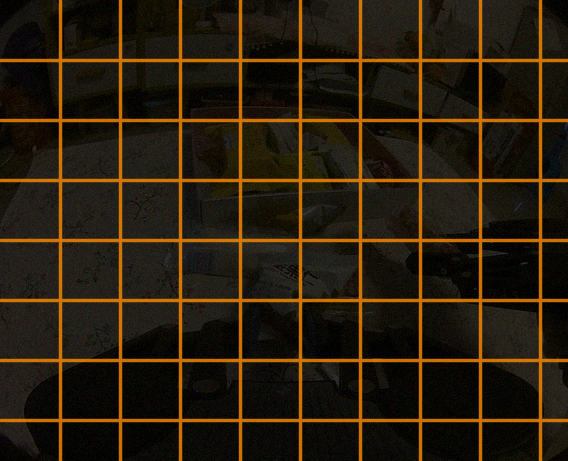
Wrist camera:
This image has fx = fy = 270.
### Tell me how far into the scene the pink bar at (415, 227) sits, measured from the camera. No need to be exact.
roughly 20 cm

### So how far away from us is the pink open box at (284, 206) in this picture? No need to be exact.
roughly 23 cm

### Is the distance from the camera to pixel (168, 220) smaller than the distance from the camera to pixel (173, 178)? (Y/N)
Y

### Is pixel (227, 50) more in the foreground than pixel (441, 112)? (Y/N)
Y

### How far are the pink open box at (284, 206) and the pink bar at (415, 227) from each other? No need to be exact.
roughly 11 cm

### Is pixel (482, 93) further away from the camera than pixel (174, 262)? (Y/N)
Y

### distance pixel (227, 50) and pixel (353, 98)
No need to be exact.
roughly 58 cm

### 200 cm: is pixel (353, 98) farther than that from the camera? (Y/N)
N

